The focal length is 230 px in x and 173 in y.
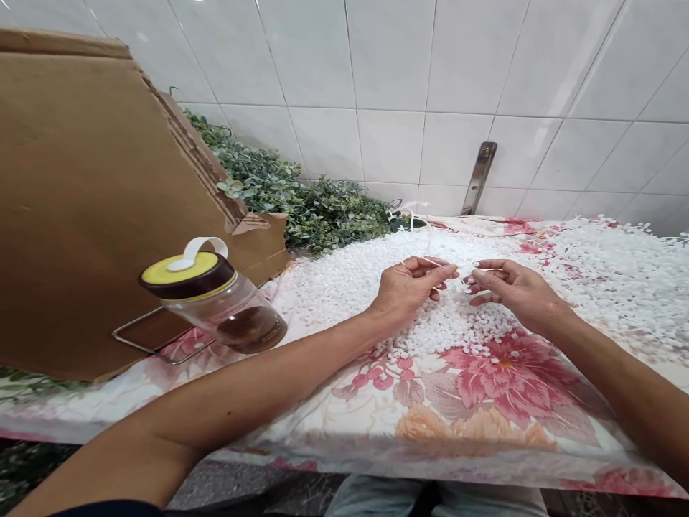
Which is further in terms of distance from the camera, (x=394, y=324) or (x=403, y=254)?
(x=403, y=254)

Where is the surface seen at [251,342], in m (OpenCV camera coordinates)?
(-0.113, 0.144, 0.343)

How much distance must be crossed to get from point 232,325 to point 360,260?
0.227 metres

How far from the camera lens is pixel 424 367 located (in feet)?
0.930

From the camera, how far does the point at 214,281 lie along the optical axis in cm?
27.2

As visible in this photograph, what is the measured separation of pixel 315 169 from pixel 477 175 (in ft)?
1.366

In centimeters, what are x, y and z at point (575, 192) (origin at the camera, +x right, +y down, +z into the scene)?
(61.1, -23.7, 48.1)

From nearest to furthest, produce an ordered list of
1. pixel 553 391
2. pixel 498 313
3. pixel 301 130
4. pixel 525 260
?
pixel 553 391, pixel 498 313, pixel 525 260, pixel 301 130

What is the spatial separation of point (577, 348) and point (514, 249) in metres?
0.350

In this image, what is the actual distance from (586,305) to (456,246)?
265mm

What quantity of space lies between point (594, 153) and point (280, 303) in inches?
31.09

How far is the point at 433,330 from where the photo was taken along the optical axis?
31.4 centimetres

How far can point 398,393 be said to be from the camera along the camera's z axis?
26.8 centimetres

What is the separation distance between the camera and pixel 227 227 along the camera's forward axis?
38.4 cm

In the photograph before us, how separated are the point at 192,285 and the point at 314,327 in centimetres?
18.4

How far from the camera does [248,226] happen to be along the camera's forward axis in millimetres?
393

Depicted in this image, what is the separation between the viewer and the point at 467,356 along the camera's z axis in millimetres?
283

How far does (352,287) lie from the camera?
41.3cm

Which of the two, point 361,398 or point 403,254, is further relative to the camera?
point 403,254

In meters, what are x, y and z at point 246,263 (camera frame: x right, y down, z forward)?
(-0.149, 0.010, 0.437)

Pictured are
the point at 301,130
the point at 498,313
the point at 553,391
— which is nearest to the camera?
the point at 553,391

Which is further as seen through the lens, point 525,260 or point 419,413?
point 525,260

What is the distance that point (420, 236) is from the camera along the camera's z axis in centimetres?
48.4
